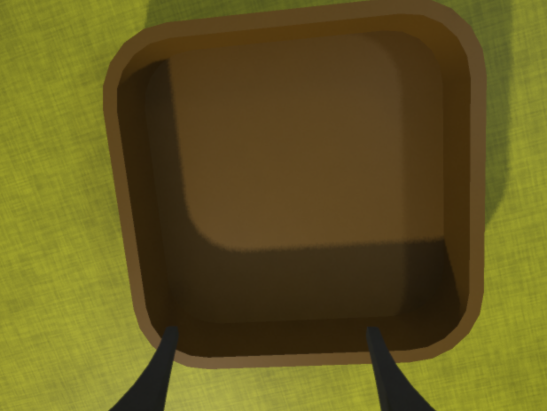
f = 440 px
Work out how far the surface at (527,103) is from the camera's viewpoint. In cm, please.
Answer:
25.8cm
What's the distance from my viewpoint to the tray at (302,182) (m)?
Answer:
0.273m
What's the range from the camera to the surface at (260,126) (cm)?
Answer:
26.7cm
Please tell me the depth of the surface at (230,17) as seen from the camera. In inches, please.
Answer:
8.5in
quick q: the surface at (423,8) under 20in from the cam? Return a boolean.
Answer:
true
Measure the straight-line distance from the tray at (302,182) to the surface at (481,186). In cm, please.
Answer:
10.1cm
